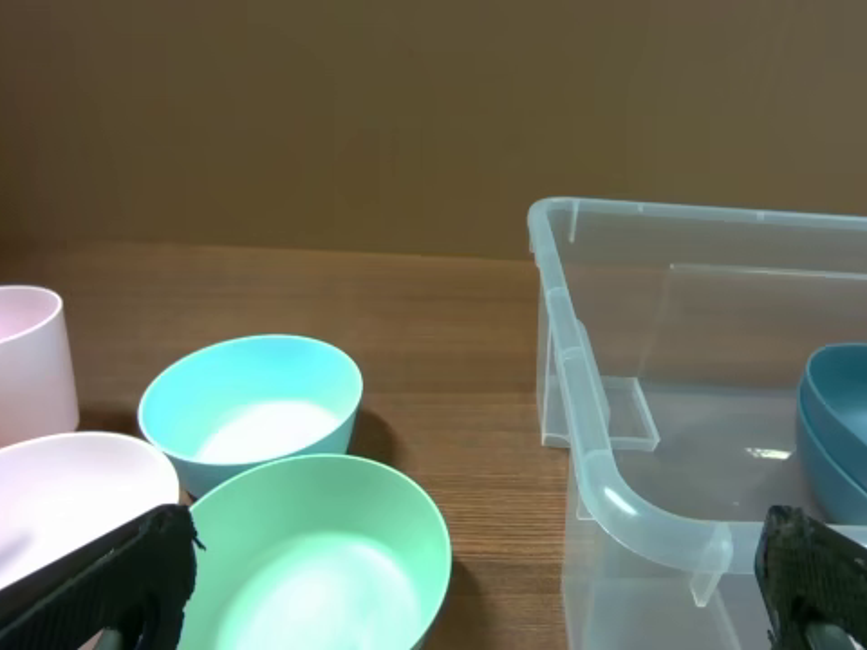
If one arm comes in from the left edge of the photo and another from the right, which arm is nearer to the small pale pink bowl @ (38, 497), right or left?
Left
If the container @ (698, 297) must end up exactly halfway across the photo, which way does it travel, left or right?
Left
